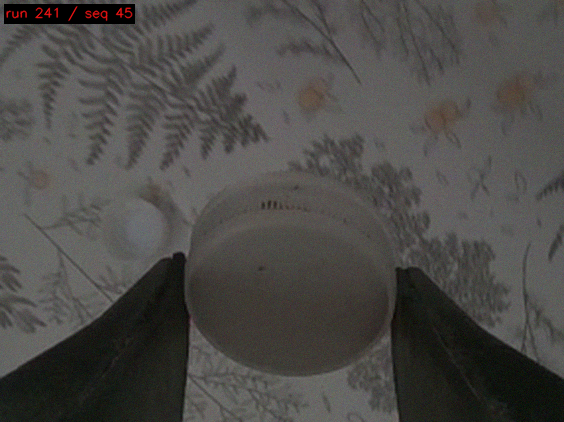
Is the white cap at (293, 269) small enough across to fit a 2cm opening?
no
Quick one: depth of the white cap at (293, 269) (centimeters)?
13.5cm from the camera.
